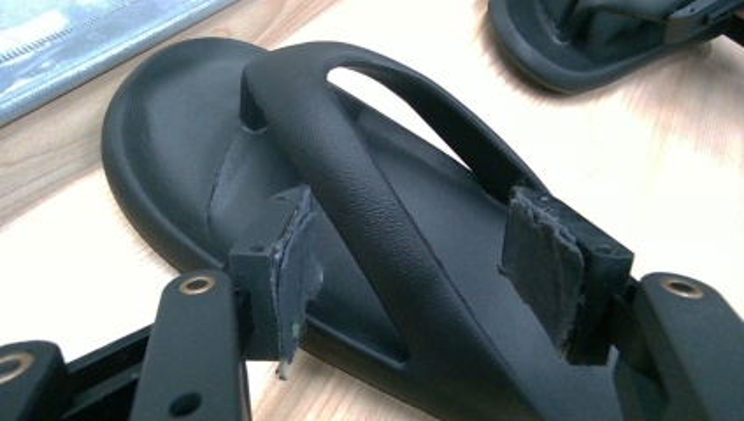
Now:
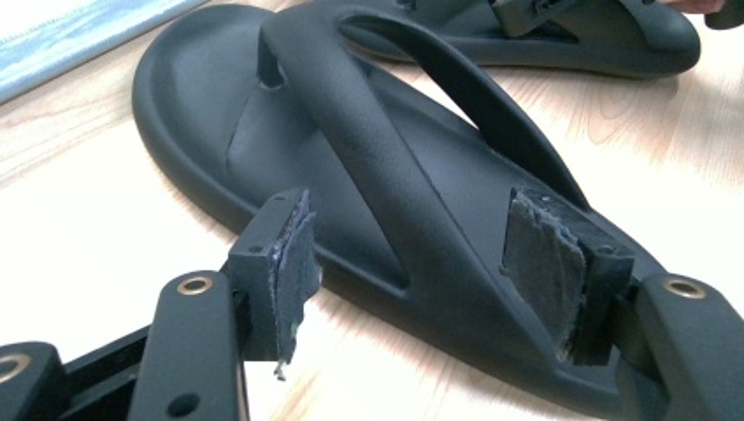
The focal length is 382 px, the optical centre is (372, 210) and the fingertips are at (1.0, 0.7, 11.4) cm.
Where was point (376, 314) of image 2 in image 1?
[372, 385]
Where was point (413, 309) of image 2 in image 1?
[414, 383]
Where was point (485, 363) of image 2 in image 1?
out of view
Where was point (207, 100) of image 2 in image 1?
[185, 148]
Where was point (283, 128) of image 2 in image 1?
[268, 176]
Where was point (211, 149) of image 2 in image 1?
[190, 205]
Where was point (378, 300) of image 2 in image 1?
[375, 372]
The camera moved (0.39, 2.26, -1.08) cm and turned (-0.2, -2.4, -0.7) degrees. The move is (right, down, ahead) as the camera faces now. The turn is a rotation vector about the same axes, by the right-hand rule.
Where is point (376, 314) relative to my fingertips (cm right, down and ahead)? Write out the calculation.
In image 1: (372, 385)
Lens distortion: small
Corrected for the turn = (372, 385) rotated by (0.2, 2.4, 0.7) degrees = (386, 384)
Parallax in y = 384 - 314 = 70 px
Pixels from centre = 384 - 210 = 174 px
Depth = (focal length * move down - pixels from centre * move ahead) / parallax = (382 * 2.26 - 174 * (-1.08)) / 70 = (863.32 - (-187.92)) / 70 = 1051.24 / 70 = 15.0 cm
Right of the camera = (x - centre x) * depth / focal length = (376 - 372) * 15.0 / 382 = 0.2 cm
Down from the camera = (y - centre y) * depth / focal length = (314 - 210) * 15.0 / 382 = 4.1 cm
From the fingertips = (right, down, depth) - fingertips = (0.2, 4.1, 15.0) - (1.0, 0.7, 11.4) = (-0.8, 3.4, 3.6) cm
Between the fingers? no
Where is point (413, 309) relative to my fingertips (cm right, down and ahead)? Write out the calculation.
In image 1: (414, 383)
Lens distortion: small
Corrected for the turn = (414, 383) rotated by (0.2, 2.4, 0.7) degrees = (428, 383)
Parallax in y = 383 - 309 = 74 px
Pixels from centre = 383 - 210 = 173 px
Depth = (focal length * move down - pixels from centre * move ahead) / parallax = (382 * 2.26 - 173 * (-1.08)) / 74 = (863.32 - (-186.84)) / 74 = 1050.16 / 74 = 14.2 cm
Right of the camera = (x - centre x) * depth / focal length = (413 - 372) * 14.2 / 382 = 1.5 cm
Down from the camera = (y - centre y) * depth / focal length = (309 - 210) * 14.2 / 382 = 3.7 cm
From the fingertips = (right, down, depth) - fingertips = (1.5, 3.7, 14.2) - (1.0, 0.7, 11.4) = (0.5, 3.0, 2.8) cm
Between the fingers? no
